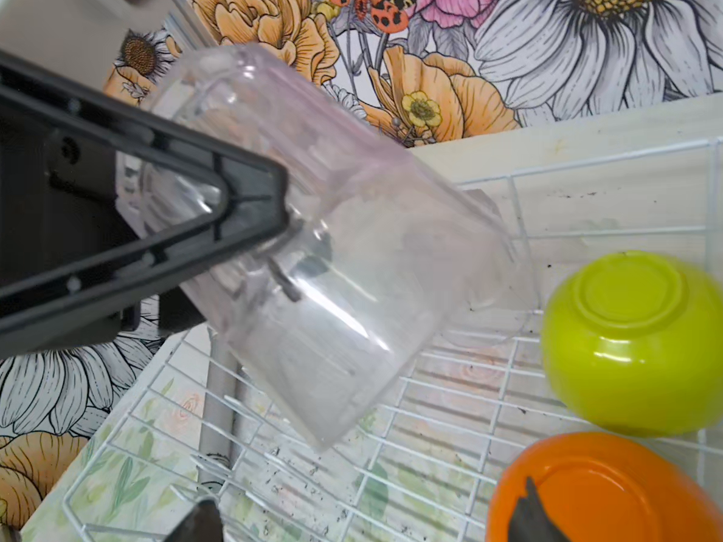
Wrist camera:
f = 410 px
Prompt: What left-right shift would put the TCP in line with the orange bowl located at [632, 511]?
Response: 11.5 centimeters right

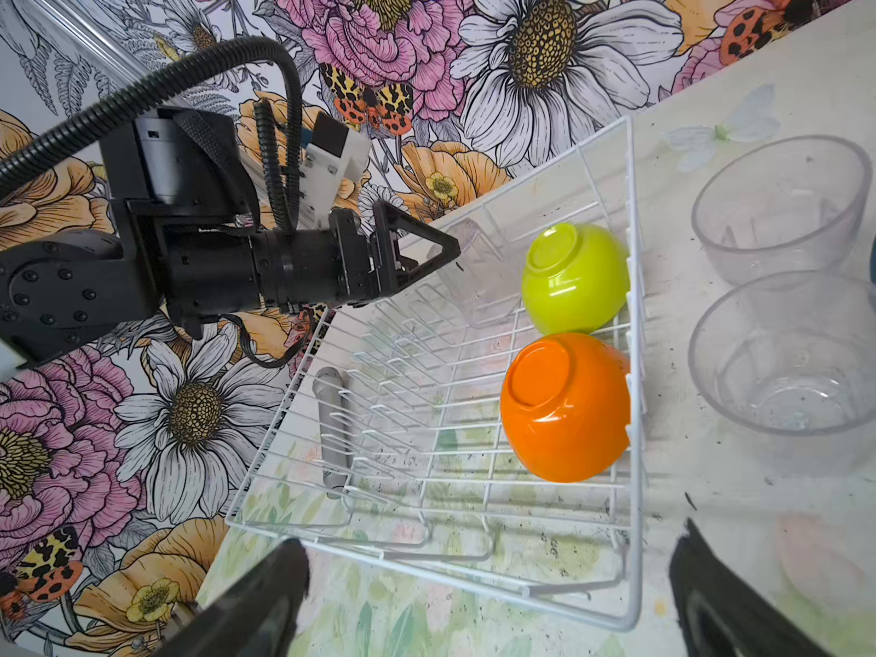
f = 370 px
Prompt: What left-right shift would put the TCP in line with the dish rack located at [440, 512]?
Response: 4.3 centimeters left

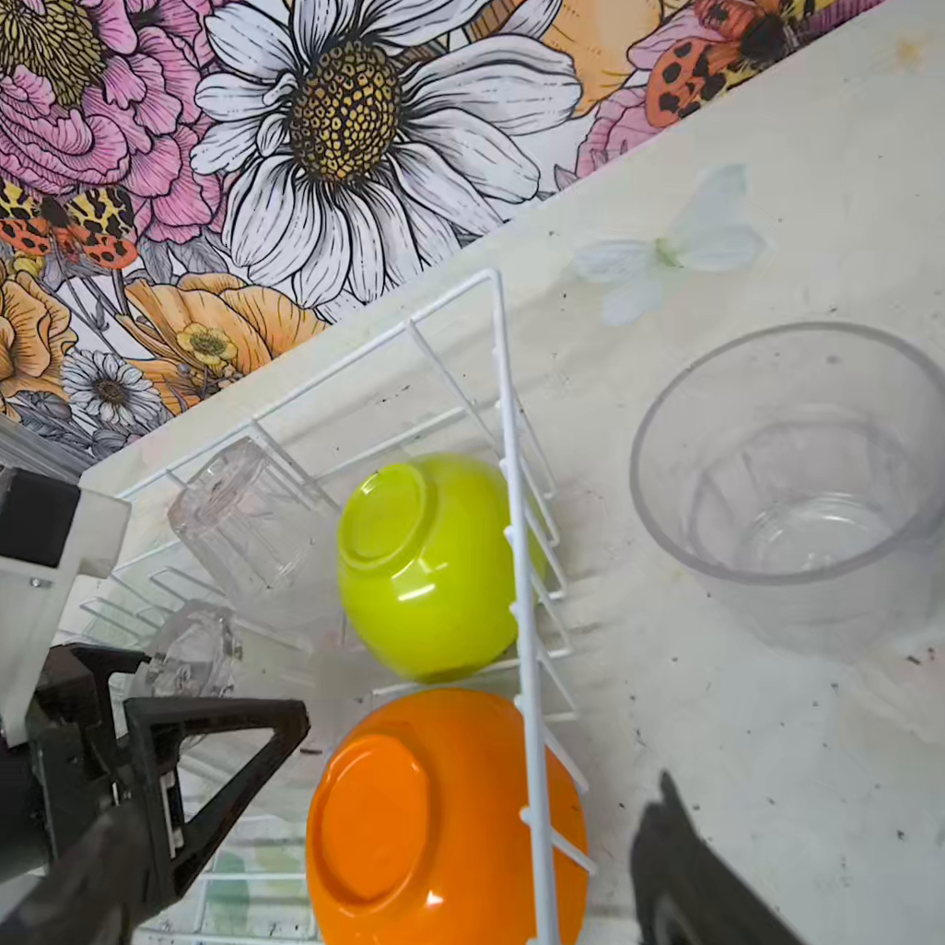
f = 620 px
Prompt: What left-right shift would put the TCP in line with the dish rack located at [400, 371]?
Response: 1.7 centimeters right

